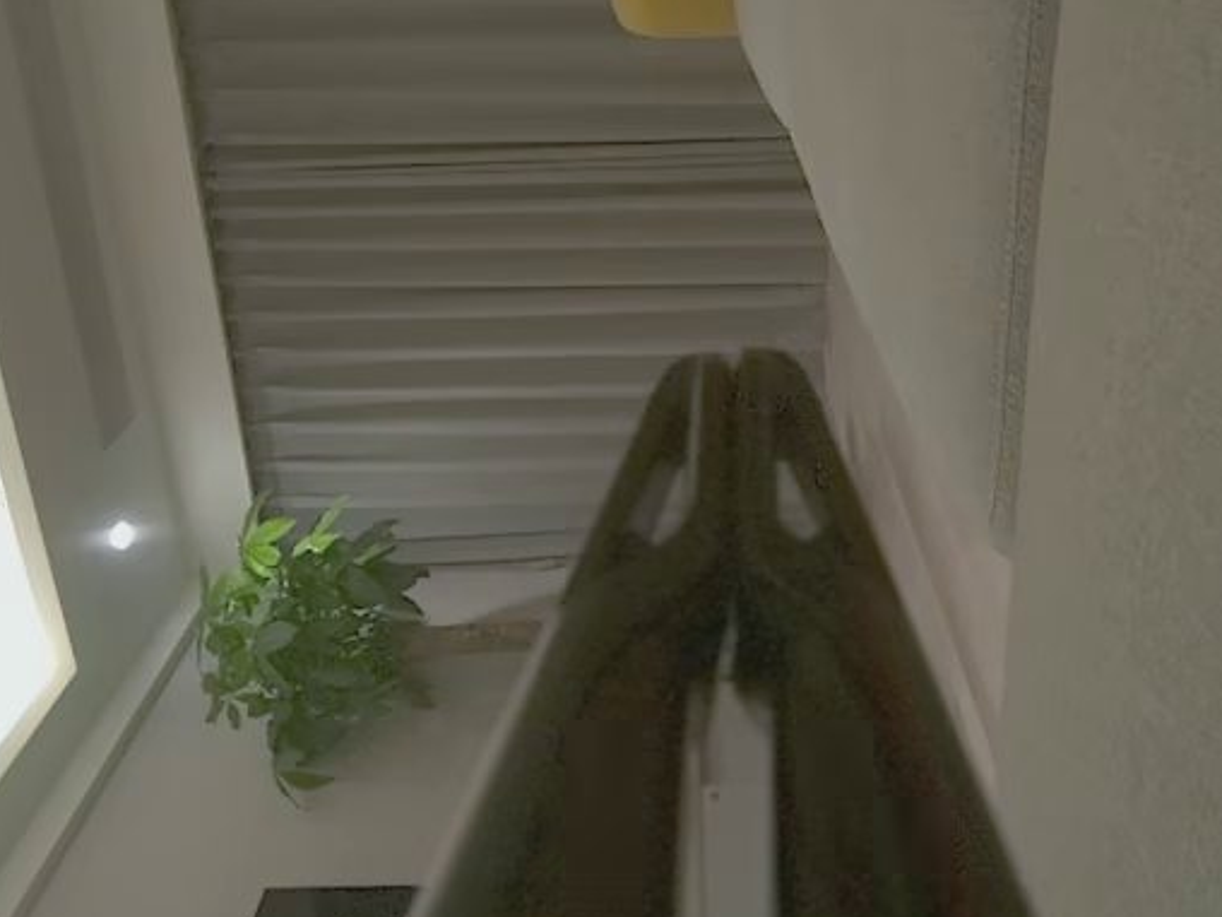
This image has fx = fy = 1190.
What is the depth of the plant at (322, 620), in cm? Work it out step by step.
True size ≈ 71.7 cm
Edge pixels: (210, 708), (398, 561)
Size in pixels = √((398 - 210)² + (708 - 561)²) = 239 px
Distance from the camera = focal length · true size / size in pixels = 1190 · 71.7 / 239 = 357.0 cm
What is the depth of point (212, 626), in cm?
351.5
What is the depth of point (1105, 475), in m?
0.321
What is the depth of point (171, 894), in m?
2.994
